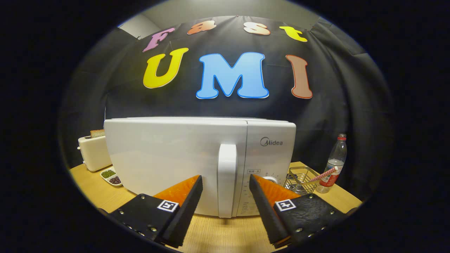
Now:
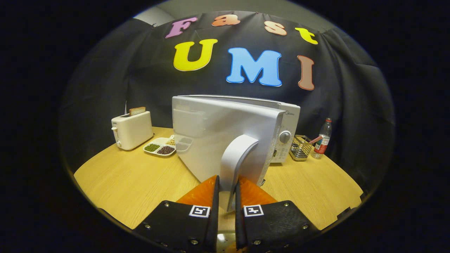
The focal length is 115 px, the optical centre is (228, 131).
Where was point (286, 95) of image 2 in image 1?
[276, 109]
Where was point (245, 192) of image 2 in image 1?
on the gripper
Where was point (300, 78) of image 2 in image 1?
[293, 84]
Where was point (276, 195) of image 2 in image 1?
out of view
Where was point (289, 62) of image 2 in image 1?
[276, 63]
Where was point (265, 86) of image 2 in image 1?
[247, 99]
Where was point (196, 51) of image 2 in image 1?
[165, 63]
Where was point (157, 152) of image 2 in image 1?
[109, 180]
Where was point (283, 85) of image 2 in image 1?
[272, 95]
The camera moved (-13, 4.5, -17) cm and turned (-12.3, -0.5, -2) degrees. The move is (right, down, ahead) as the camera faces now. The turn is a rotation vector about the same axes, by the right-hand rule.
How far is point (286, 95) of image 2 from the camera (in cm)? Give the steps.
In image 1: (276, 109)
Lens distortion: too large to triangulate
Depth by eye ~ 61.6 cm
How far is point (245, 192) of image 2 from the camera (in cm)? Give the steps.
In image 1: it moves with the camera, so can't triangulate
Depth by eye ~ 9.7 cm
